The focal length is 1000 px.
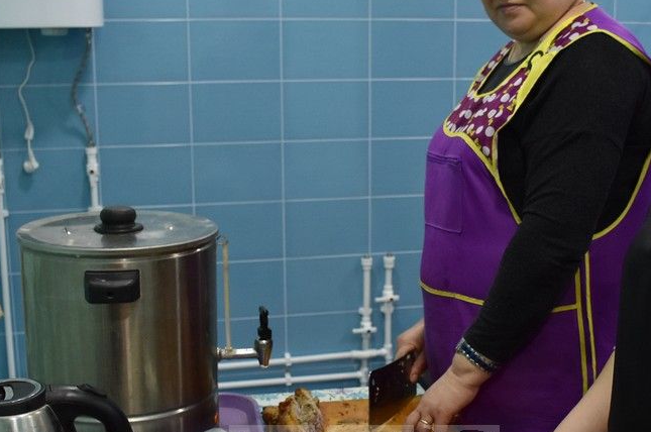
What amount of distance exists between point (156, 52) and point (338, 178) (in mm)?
647

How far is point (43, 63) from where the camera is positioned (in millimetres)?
2922

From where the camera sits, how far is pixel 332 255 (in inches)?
125

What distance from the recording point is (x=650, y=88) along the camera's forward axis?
1665mm

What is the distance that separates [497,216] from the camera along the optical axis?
1713 mm

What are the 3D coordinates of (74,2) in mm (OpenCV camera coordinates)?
(-647, -553, 2727)

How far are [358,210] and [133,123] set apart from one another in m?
0.72

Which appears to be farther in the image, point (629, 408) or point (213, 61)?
point (213, 61)

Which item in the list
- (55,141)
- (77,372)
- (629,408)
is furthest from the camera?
(55,141)

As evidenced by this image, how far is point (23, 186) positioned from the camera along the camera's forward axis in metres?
2.98

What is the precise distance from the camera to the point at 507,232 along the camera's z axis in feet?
5.61

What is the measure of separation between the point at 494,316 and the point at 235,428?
46 cm

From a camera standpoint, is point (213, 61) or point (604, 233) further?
point (213, 61)

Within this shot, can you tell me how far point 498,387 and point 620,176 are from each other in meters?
0.42

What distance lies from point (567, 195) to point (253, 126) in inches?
64.4

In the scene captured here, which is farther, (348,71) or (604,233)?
(348,71)

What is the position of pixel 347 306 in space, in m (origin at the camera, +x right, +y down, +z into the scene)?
(0.07, 0.29, 3.23)

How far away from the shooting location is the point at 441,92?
313 cm

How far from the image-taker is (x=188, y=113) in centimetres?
302

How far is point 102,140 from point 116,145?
4cm

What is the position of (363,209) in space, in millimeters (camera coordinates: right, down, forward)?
(123, -20, 3165)

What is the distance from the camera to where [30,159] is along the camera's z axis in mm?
2949

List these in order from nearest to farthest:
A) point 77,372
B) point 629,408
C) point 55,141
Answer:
point 629,408
point 77,372
point 55,141
